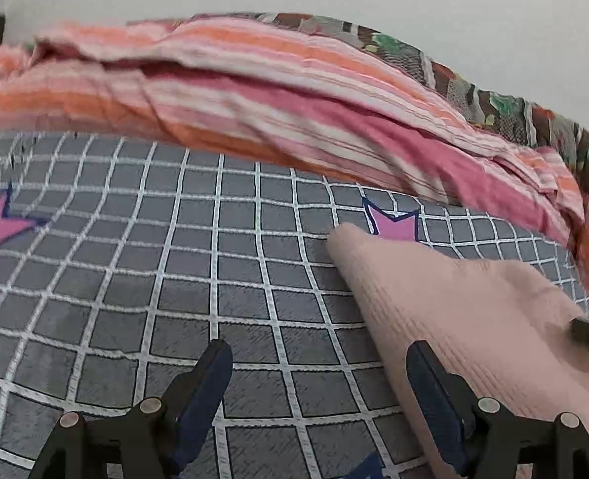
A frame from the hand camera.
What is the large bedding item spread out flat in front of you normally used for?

Covering a bed

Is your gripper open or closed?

It is open

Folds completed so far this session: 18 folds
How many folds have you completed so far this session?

I have completed 18 folds so far this session.

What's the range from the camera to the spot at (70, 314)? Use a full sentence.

The scene depth at the spot at (70, 314) is 15.4 centimetres.

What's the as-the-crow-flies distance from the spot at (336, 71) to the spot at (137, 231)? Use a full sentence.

The spot at (336, 71) and the spot at (137, 231) are 30.1 centimetres apart.

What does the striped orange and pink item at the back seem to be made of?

Fabric

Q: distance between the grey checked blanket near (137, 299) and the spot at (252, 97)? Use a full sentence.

The direct distance between the grey checked blanket near (137, 299) and the spot at (252, 97) works out to 27.1 centimetres.

